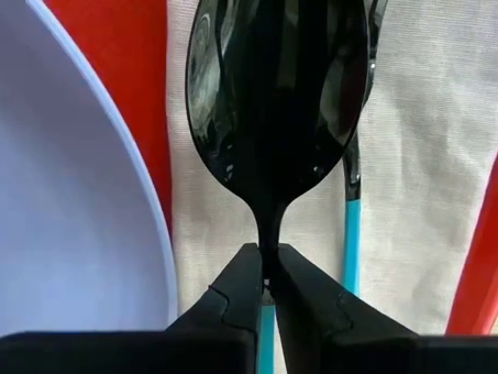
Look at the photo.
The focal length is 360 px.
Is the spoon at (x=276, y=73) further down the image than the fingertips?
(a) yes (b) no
(b)

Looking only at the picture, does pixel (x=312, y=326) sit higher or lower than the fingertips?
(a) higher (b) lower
(b)

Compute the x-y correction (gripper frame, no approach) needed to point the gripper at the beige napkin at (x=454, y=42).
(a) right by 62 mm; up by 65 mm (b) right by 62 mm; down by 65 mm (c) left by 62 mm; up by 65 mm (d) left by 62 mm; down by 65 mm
(a)

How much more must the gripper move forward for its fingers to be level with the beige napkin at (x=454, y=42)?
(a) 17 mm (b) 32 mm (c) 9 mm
(b)

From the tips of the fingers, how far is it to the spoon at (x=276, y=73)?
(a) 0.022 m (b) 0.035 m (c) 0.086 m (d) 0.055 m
(d)

